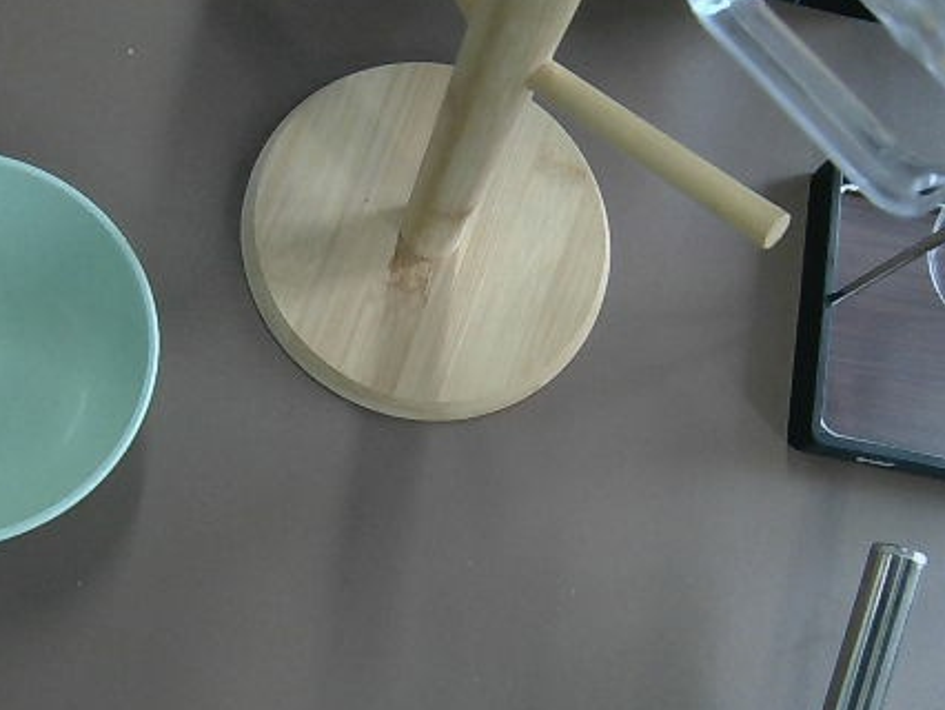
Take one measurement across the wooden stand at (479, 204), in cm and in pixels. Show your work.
Real size: about 14.0 cm
Opposite edges: (381, 67), (580, 344)
Size in pixels = sqrt((580 - 381)^2 + (344 - 67)^2) = 341 px
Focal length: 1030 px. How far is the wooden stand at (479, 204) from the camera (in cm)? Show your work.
Distance from the camera = focal length * real size / size in pixels = 1030 * 14.0 / 341 = 42.3 cm
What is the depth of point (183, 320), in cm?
39.9
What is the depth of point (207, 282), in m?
0.404
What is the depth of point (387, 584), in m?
0.391
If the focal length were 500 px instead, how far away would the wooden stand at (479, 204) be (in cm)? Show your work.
Distance from the camera = focal length * real size / size in pixels = 500 * 14.0 / 341 = 20.5 cm
